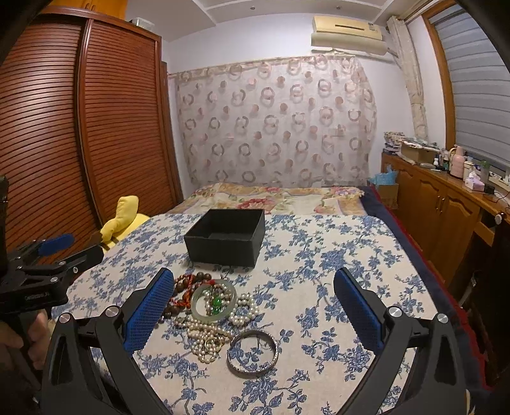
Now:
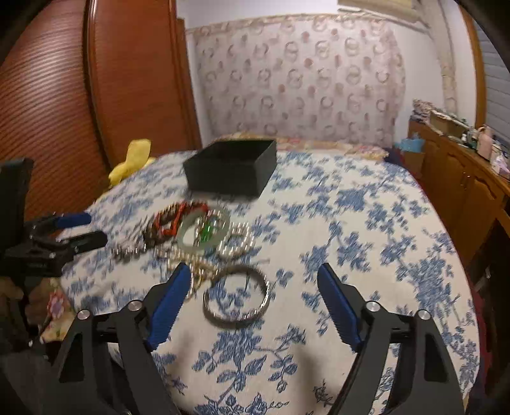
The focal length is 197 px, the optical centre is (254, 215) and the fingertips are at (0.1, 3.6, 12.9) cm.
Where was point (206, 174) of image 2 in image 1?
[207, 248]
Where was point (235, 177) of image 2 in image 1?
[234, 251]
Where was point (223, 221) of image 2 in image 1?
[229, 293]
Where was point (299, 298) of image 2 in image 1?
[300, 349]
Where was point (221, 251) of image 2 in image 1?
[233, 320]
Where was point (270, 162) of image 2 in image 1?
[261, 232]
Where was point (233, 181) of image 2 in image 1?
[231, 254]
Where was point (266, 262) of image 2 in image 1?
[271, 325]
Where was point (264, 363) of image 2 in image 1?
[282, 398]
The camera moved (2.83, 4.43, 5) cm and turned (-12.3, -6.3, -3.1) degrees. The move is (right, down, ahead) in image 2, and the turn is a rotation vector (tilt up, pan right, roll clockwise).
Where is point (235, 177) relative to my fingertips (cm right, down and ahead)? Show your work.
Same point in image 1: (234, 251)
Lens distortion: small
Corrected for the turn = (234, 251) rotated by (12.3, 6.3, 3.1) degrees = (255, 208)
Disparity in y = 208 - 177 = 31 px
Pixels from centre = 208 - 215 = -7 px
Depth = (focal length × move down - pixels from centre × move ahead) / disparity = (197 × 4.43 - (-7) × 5) / 31 = (872.71 - (-35)) / 31 = 907.71 / 31 = 29.3 cm
Right of the camera ≈ -2.8 cm
Down from the camera ≈ -5.8 cm
Offset = (right, down, depth) - fingertips = (-2.8, -5.8, 29.3) - (0.1, 3.6, 12.9) = (-2.9, -9.4, 16.4) cm
Between the fingers? no
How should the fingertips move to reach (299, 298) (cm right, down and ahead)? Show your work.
Same point in image 1: (300, 349)
Lens distortion: too large to triangulate
Depth by eye ≈ 15.9 cm
Right of the camera ≈ 4.0 cm
Down from the camera ≈ 7.3 cm
Offset = (right, down, depth) - fingertips = (4.0, 7.3, 15.9) - (0.1, 3.6, 12.9) = (3.9, 3.7, 3.0) cm
Between the fingers? no
